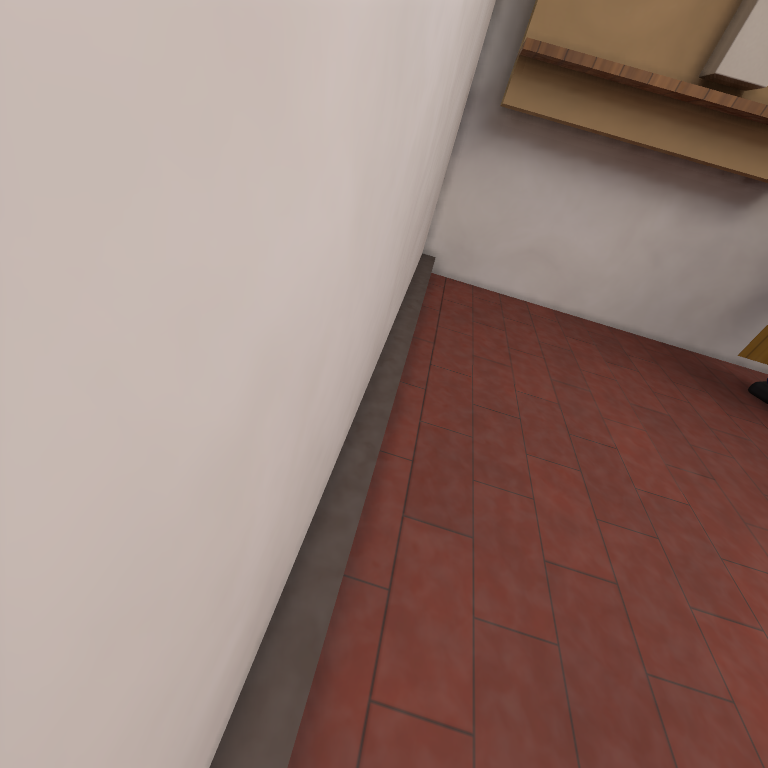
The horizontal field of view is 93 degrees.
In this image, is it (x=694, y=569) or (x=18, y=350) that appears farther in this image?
(x=694, y=569)

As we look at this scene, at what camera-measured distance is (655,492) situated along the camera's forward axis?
103.6 cm

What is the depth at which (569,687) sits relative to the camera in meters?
0.602

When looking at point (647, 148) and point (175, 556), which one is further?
point (647, 148)

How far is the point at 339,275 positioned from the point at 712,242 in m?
2.268

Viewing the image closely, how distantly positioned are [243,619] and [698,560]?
1.067m

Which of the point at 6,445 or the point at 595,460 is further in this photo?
the point at 595,460

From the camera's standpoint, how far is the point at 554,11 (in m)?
1.293

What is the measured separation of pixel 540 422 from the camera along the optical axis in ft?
3.861

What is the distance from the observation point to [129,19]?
67 millimetres

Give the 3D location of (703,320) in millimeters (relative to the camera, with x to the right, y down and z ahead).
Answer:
(1725, -343, 1954)

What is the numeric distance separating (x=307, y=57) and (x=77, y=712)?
239 mm

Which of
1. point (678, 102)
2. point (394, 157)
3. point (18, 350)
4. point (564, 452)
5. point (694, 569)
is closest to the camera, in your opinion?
point (18, 350)

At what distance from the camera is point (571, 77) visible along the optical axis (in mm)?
1380

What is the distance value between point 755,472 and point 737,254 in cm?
115.9

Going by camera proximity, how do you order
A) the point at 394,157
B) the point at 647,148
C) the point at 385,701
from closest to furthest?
the point at 394,157 < the point at 385,701 < the point at 647,148

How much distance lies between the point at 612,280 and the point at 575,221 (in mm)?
388

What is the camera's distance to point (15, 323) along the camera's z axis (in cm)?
6.3

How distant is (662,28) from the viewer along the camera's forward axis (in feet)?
4.151

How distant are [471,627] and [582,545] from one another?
1.192 feet

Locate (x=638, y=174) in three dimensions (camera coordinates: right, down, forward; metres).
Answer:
(1.168, -0.962, 1.661)

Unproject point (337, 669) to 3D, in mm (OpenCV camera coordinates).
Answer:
(-71, 434, 551)

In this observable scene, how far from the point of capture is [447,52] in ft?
1.667
